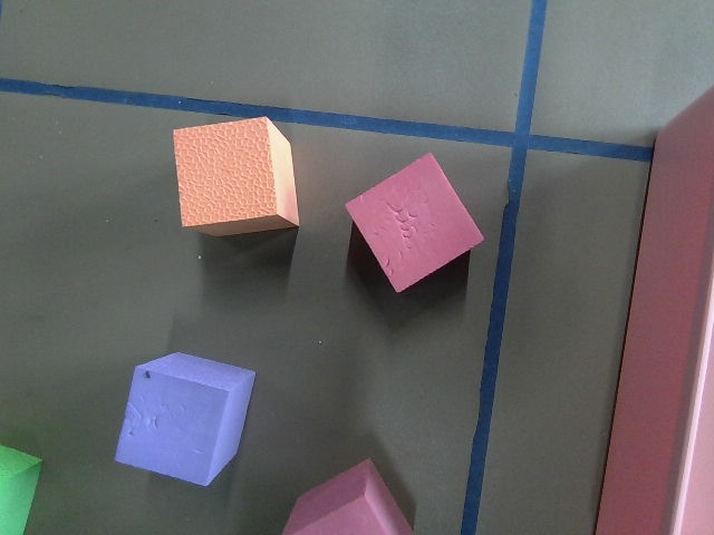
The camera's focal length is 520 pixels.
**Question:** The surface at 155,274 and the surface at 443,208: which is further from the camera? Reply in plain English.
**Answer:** The surface at 155,274 sits farther back.

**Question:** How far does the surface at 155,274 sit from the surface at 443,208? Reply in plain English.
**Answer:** roughly 0.214m

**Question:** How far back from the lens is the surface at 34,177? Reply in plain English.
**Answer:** 0.384m or so.

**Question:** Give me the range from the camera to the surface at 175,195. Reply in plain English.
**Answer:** Its depth is about 0.374m.

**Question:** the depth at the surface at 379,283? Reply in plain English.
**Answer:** Roughly 0.360m from the viewpoint.

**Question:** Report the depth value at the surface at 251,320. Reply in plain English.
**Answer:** The depth is 0.367m.

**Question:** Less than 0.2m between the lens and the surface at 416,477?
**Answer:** no

